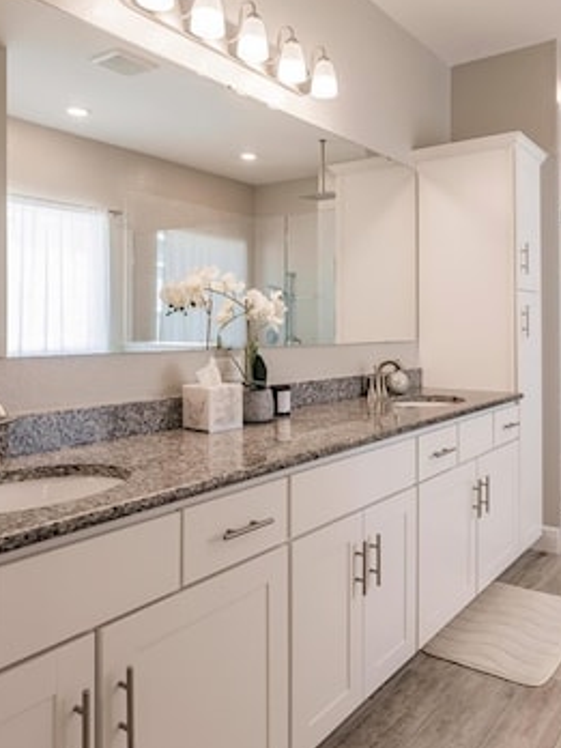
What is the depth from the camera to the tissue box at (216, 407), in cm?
177.4
